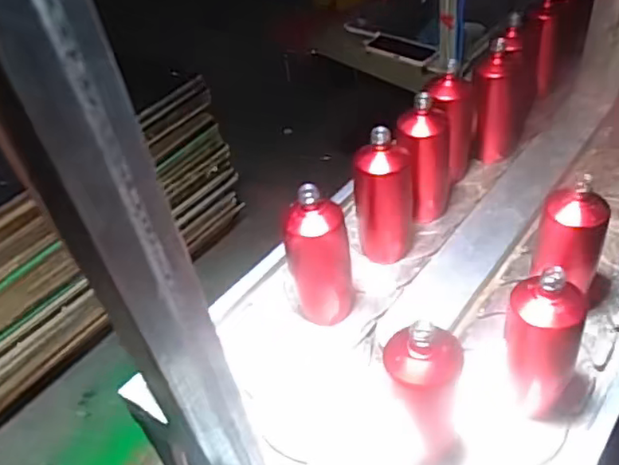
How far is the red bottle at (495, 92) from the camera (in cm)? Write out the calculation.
Edge pixels: (494, 40), (498, 162)
Actual span ≈ 21.2 cm
Span in the image = √((498 − 494)² + (162 − 40)²) = 122 px
Focal length ≈ 630 px
Distance from the camera = focal length × actual span / span in the image = 630 × 21.2 / 122 = 109.5 cm
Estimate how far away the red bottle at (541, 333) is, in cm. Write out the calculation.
Edge pixels: (561, 267), (528, 415)
Actual span ≈ 17.0 cm
Span in the image = √((561 − 528)² + (415 − 267)²) = 152 px
Distance from the camera = focal length × actual span / span in the image = 630 × 17.0 / 152 = 70.5 cm
